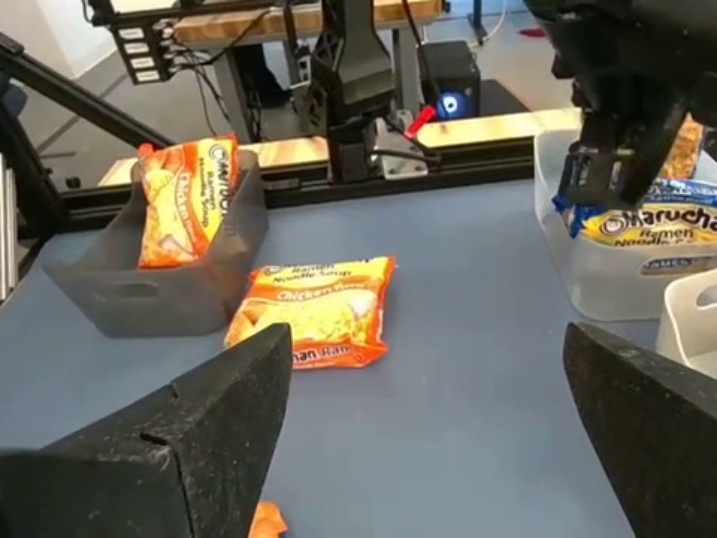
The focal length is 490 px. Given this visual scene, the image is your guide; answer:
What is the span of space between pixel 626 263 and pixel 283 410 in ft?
1.016

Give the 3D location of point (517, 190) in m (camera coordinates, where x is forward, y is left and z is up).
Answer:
(0.540, -0.180, 0.088)

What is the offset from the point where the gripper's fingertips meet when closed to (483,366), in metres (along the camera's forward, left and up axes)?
(0.251, -0.074, -0.055)

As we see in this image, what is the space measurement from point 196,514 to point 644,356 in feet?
0.251

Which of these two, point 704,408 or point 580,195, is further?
point 580,195

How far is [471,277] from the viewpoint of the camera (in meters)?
0.437

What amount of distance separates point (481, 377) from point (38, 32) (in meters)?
3.815

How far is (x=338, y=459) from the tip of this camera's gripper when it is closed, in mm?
240

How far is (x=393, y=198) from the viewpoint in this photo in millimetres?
565

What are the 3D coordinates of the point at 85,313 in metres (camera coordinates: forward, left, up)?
(0.423, 0.225, -0.037)

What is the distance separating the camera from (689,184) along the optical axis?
312mm

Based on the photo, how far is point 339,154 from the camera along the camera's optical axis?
54.7 centimetres

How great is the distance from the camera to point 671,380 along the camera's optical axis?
0.241 ft

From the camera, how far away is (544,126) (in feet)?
2.054

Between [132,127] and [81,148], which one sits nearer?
[132,127]

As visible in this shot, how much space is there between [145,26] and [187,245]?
1.194 meters

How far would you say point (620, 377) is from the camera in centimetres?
8.3

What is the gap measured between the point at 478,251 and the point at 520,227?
2.29 inches

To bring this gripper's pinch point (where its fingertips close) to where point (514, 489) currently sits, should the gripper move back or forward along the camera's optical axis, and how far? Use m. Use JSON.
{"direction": "forward", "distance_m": 0.179}

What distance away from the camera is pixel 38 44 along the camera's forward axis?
3.170 metres

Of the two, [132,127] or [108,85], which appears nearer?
[132,127]

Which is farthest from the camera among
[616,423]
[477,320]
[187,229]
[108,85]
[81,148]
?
[108,85]

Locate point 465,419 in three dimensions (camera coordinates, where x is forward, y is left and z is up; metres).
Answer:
(0.329, -0.073, -0.102)

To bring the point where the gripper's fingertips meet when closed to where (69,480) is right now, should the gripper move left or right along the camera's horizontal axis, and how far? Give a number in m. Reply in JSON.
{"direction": "left", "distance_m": 0.045}

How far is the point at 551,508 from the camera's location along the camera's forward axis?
27.6 centimetres

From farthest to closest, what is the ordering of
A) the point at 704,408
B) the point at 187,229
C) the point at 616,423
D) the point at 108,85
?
the point at 108,85 > the point at 187,229 > the point at 616,423 > the point at 704,408

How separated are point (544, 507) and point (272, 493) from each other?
0.541ft
